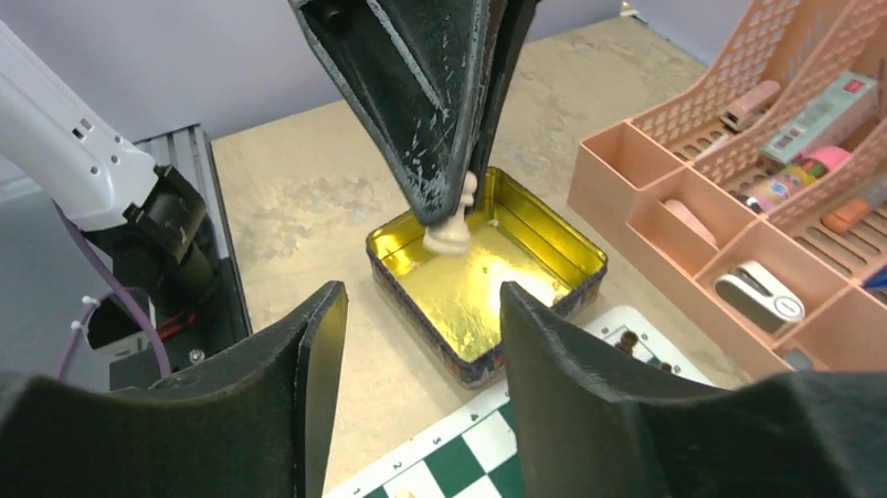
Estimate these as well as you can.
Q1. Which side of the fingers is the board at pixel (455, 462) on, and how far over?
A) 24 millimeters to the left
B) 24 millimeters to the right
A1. B) 24 millimeters to the right

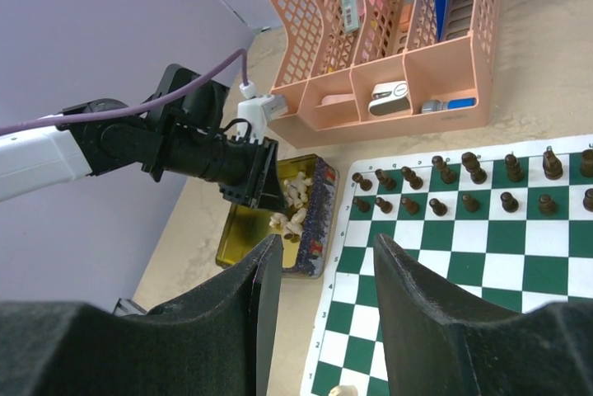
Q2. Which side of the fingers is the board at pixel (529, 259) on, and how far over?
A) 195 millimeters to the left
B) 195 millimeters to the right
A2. B) 195 millimeters to the right

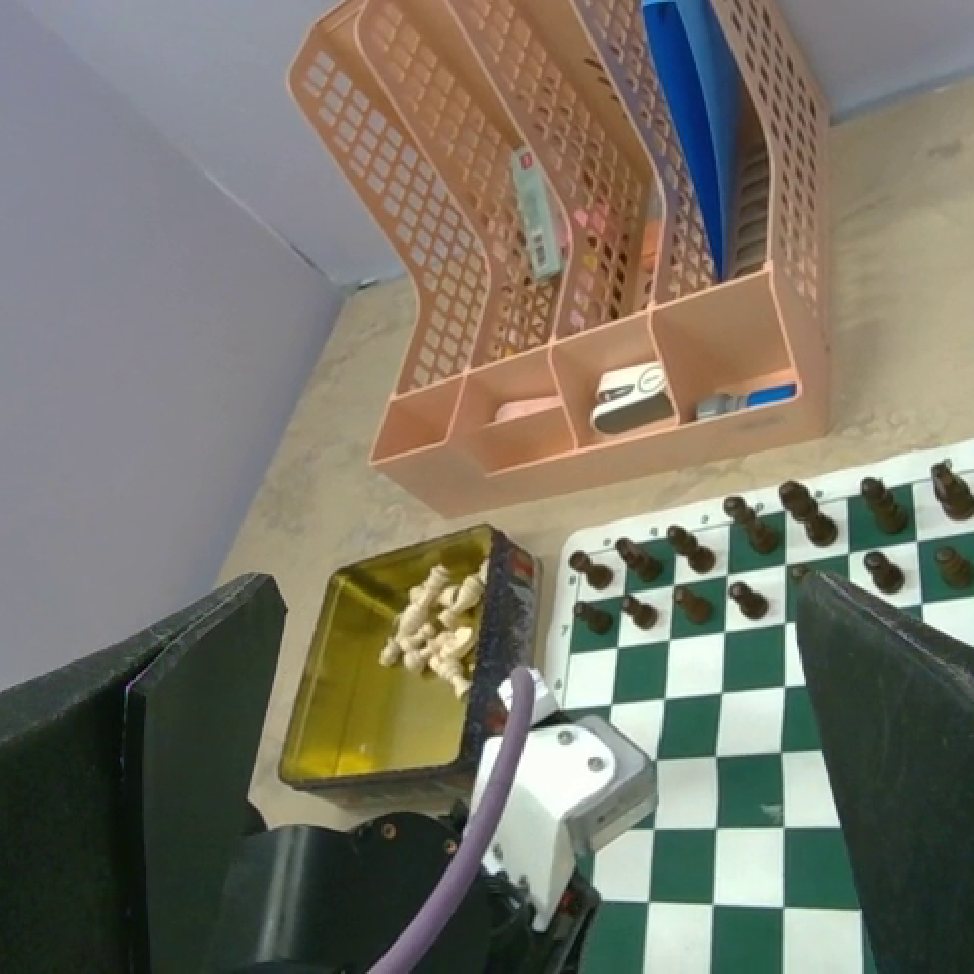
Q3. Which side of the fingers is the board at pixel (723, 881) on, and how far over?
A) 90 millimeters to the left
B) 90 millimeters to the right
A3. B) 90 millimeters to the right

